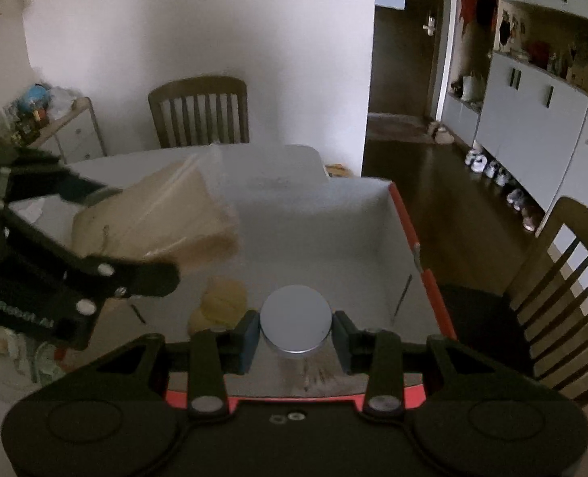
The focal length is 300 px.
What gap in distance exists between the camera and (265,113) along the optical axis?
1.22m

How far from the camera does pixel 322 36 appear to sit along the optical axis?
99.3 cm

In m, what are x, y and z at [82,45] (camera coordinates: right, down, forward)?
(-0.945, -0.872, 0.879)

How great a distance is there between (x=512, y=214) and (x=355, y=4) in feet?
5.39

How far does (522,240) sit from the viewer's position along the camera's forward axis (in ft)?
4.81

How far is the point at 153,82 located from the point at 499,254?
6.361ft

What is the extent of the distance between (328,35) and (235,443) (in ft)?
4.18

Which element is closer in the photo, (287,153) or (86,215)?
(86,215)

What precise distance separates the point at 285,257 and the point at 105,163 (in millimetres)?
533

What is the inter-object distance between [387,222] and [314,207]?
0.259 feet

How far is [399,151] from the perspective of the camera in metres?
2.23

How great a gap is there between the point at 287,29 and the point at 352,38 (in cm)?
26.0

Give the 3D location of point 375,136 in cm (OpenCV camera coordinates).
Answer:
(68.7, -86.5, 238.1)

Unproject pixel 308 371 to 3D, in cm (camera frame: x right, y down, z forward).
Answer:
(1.2, 10.9, 23.0)

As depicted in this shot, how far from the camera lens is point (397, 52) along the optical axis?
2.30 metres

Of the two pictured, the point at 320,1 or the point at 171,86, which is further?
the point at 171,86

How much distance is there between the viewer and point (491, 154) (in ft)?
6.12

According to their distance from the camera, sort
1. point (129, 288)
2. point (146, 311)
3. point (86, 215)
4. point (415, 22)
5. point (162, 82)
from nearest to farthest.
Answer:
point (129, 288) < point (86, 215) < point (146, 311) < point (162, 82) < point (415, 22)

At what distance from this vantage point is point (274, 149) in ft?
1.91

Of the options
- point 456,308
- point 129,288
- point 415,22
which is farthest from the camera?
point 415,22

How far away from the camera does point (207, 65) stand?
1.06 meters

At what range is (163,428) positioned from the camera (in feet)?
0.15
